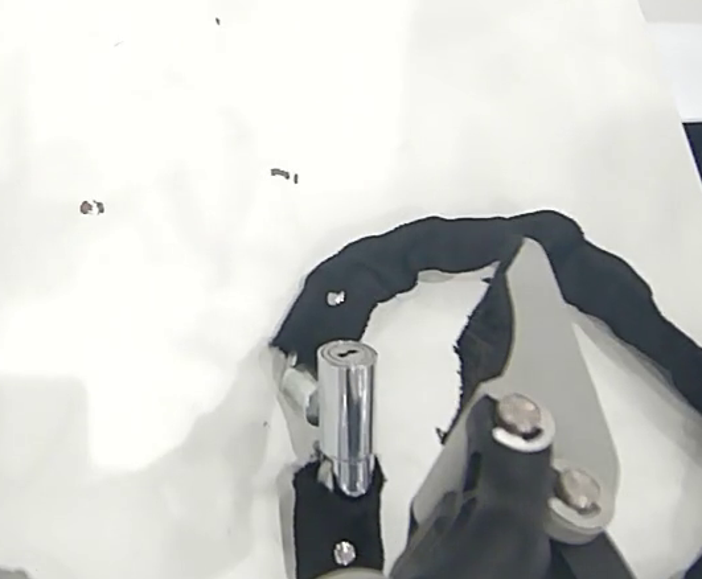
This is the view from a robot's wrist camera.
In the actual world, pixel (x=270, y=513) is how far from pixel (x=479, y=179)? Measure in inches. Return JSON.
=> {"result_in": 6.6}
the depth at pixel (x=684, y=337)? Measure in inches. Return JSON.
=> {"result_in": 11.5}
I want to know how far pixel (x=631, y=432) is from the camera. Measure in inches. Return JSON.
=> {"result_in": 11.9}
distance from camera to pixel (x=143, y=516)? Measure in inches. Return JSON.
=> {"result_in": 8.7}
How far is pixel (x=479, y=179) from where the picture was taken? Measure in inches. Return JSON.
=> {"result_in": 11.9}
